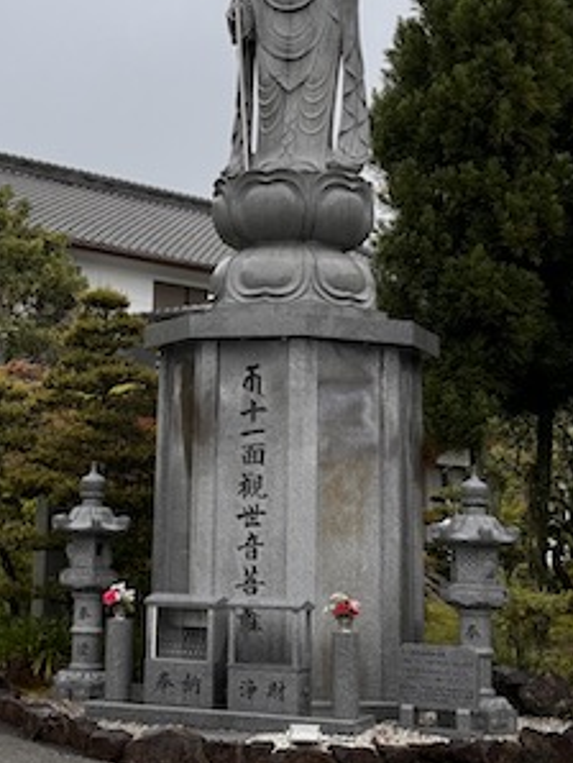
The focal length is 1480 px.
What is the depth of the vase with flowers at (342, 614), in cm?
942.2
